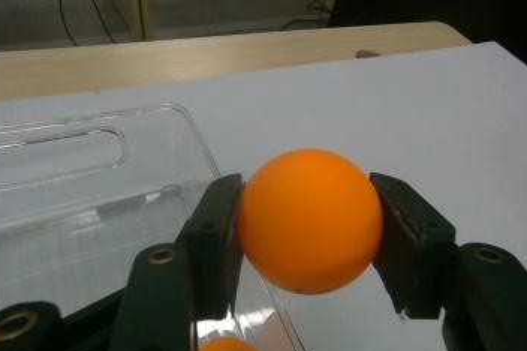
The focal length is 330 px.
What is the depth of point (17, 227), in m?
0.202
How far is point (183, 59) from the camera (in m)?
0.370
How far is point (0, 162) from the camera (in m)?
0.226
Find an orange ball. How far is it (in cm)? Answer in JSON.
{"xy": [310, 213], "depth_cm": 6.9}
